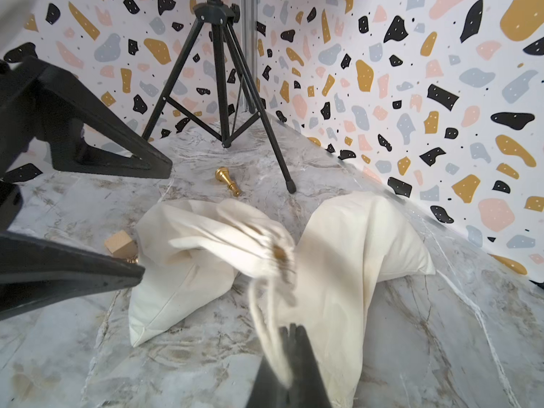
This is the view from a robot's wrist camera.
1. Give the depth of the wooden block at (121, 243) relative to the camera. In cm, please. A rough figure will do. Leave out the unit.
38
2. Give the depth of the spot at pixel (419, 151) relative to the camera. In cm, please. A rough figure will do. Leave out the unit.
47
3. Give the depth of the spot at pixel (258, 187) relative to the camera. In cm, please. A rough figure will do. Leave out the unit.
52
4. Give the depth of the spot at pixel (321, 199) relative to the camera. In cm, please. A rough figure will do. Leave out the unit.
50
5. Give the depth of the spot at pixel (435, 293) relative to the camera. In cm, please. A rough figure will do. Leave out the unit.
37
6. Give the depth of the spot at pixel (169, 18) relative to the camera. In cm, please. A rough figure will do. Leave out the unit.
57
